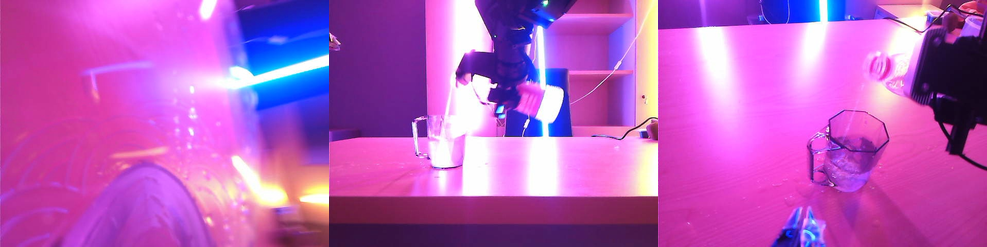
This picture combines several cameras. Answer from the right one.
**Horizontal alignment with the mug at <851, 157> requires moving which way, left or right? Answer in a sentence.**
To bring the tool in line with the mug at <851, 157>, nudge it right.

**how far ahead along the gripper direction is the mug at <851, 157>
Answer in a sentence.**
The axial distance from the jaws to the mug at <851, 157> is 16.5 centimeters.

